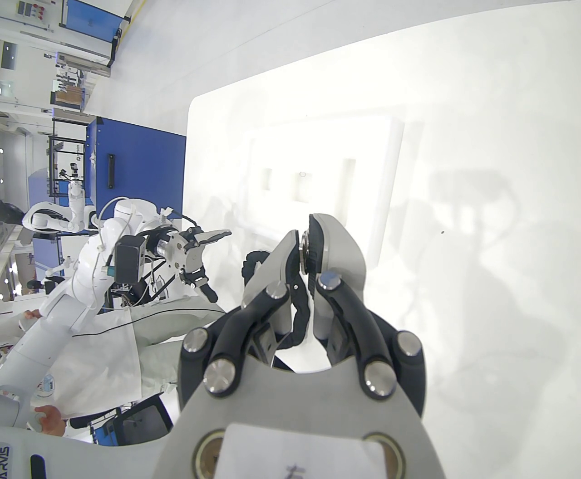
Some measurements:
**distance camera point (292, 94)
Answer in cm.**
39.5 centimetres

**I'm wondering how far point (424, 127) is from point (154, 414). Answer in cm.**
188.9 centimetres

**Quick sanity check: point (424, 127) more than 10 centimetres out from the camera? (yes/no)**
Yes

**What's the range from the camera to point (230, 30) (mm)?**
1573 millimetres

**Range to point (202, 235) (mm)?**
400 millimetres

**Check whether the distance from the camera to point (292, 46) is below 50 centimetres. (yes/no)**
No

